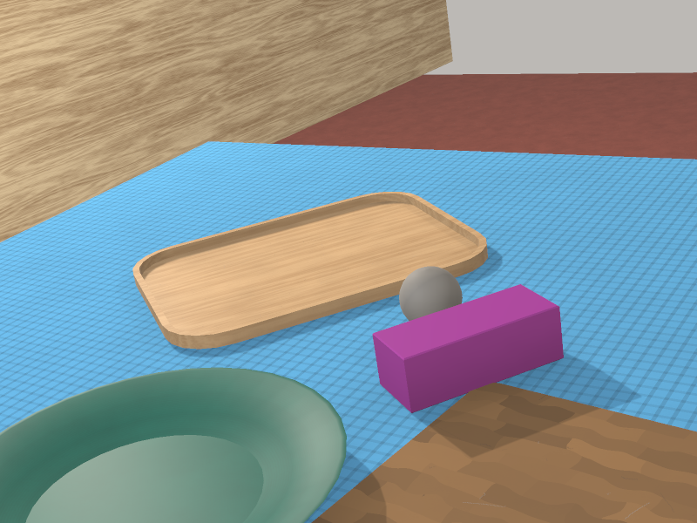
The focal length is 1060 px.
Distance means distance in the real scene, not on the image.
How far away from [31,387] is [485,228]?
0.382 m

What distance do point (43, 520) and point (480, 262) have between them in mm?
383

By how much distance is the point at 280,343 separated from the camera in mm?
741

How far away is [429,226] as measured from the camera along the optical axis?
35.41 inches

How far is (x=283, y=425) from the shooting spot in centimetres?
61.1

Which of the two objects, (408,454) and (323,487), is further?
(408,454)

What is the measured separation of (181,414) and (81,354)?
0.157 metres

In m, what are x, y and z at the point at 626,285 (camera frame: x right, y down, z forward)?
(0.195, 0.017, 0.743)

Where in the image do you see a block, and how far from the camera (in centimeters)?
[468, 347], 62.8 centimeters

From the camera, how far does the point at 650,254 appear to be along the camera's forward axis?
30.92 inches

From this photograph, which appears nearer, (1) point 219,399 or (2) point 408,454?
(2) point 408,454

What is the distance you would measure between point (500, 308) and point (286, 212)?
38.2 centimetres

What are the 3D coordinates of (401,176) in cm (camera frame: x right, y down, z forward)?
(5.2, -8.4, 104.6)

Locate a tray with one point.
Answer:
(300,267)

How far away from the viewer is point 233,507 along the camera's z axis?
55.8 centimetres

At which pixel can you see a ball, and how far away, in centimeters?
(429,292), 70.1 centimeters

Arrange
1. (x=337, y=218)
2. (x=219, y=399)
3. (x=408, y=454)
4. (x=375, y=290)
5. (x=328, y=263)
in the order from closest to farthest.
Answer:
(x=408, y=454)
(x=219, y=399)
(x=375, y=290)
(x=328, y=263)
(x=337, y=218)

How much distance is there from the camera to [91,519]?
22.31 inches

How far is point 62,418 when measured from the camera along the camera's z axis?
0.647m

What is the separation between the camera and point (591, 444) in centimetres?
56.8
